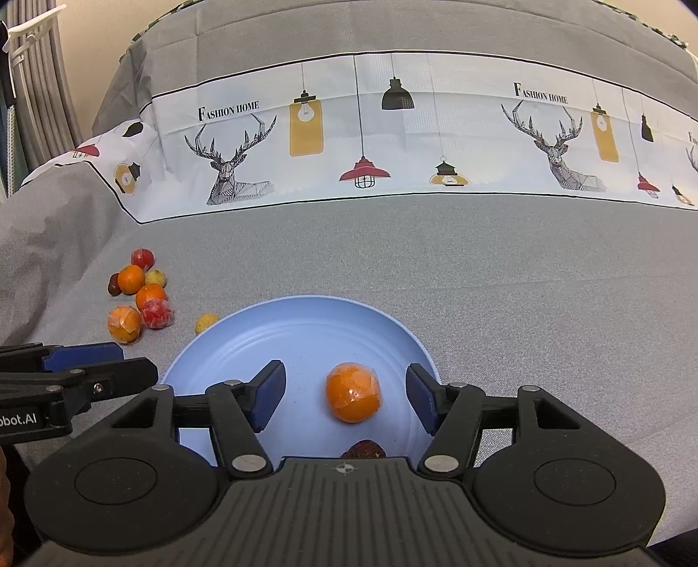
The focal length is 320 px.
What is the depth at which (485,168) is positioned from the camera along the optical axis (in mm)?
496

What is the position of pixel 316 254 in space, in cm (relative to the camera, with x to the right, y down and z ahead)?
(-3.2, -4.2, 37.0)

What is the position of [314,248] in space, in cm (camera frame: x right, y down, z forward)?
(-3.5, -5.1, 38.1)

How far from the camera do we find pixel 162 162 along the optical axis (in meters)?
0.571

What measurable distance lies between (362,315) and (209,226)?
0.321m

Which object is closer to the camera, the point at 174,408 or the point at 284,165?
the point at 174,408

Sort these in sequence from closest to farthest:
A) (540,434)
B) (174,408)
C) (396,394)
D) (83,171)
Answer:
(540,434) → (174,408) → (396,394) → (83,171)

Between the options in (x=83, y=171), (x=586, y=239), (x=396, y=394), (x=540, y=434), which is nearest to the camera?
(x=540, y=434)

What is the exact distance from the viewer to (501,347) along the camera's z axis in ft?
0.793

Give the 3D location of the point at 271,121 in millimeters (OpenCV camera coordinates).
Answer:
(-134, -314, 540)

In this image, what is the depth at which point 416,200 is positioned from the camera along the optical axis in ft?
1.466

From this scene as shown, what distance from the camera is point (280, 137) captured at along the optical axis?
1.774 feet

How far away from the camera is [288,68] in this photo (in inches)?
19.86

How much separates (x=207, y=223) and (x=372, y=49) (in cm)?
42.6

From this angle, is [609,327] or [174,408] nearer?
[174,408]

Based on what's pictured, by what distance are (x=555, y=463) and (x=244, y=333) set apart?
0.246 metres

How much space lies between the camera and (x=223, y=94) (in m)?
0.525

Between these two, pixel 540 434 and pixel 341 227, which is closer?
pixel 540 434

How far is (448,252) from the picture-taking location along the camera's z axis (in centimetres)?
34.9

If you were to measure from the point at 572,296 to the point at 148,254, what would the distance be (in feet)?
1.662

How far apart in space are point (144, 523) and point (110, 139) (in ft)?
2.349

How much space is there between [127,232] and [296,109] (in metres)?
0.375

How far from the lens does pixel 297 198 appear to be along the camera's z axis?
48.9 cm
